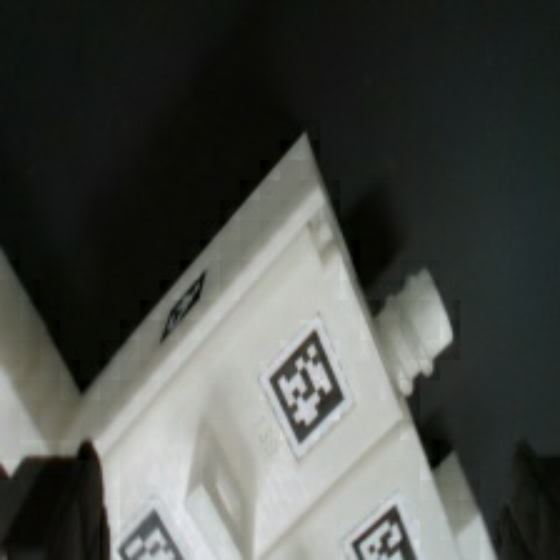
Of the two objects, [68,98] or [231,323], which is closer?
[231,323]

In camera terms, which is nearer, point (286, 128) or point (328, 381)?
point (328, 381)

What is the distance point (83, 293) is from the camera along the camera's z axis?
193 millimetres

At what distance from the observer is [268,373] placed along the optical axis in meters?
0.140

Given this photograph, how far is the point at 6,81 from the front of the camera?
17.1 cm

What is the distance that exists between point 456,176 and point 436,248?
0.021m

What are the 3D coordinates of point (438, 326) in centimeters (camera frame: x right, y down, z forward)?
(6.2, 1.1, 15.8)

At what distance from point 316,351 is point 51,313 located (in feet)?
0.451

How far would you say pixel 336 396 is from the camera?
0.142 meters

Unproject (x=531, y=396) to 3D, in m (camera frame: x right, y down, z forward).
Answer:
(0.132, 0.036, 0.212)

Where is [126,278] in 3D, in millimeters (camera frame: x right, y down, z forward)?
(-76, 1, 192)

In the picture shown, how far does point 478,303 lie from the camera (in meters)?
0.200

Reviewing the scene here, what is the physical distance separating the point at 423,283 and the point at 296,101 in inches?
2.79

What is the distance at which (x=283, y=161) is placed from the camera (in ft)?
0.579

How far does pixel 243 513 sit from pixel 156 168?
96 mm

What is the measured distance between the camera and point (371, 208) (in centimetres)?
18.8

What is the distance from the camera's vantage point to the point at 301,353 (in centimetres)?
13.8

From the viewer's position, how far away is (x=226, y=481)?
0.463 ft

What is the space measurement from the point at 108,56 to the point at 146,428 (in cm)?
9.2

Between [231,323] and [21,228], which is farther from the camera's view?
[21,228]

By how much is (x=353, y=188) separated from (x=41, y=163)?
0.469 ft
